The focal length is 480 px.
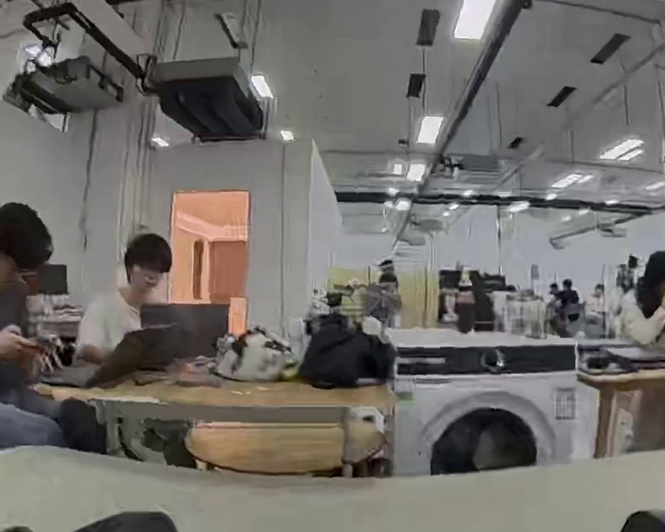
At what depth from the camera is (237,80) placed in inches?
201.82

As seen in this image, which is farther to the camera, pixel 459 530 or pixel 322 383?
pixel 322 383

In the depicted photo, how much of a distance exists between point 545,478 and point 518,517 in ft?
0.761

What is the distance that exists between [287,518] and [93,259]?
580.7 cm

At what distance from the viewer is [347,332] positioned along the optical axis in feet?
4.503

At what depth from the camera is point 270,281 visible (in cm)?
637.8

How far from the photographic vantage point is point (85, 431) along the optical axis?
1.352 meters

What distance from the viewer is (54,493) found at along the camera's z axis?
0.829 meters

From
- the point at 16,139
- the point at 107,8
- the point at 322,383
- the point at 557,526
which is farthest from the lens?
the point at 16,139

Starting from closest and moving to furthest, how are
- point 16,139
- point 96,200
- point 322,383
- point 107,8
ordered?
point 322,383
point 107,8
point 16,139
point 96,200

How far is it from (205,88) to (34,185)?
7.744 feet

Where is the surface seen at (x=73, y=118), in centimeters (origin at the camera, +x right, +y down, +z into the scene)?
(-356.6, -202.1, 581.8)

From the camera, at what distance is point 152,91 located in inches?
208.40

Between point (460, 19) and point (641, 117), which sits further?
point (641, 117)

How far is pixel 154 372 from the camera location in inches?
53.24

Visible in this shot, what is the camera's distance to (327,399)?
120.3 centimetres

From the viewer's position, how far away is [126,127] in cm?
589.5

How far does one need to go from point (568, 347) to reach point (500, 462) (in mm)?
434

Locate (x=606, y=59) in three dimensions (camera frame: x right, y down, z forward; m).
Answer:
(4.676, -3.727, 6.982)

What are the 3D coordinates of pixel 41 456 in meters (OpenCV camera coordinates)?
(-0.765, 0.472, 1.034)

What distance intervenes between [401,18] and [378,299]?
4.294 metres

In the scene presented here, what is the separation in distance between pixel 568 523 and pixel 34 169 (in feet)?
20.165

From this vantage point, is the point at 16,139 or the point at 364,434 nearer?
the point at 364,434
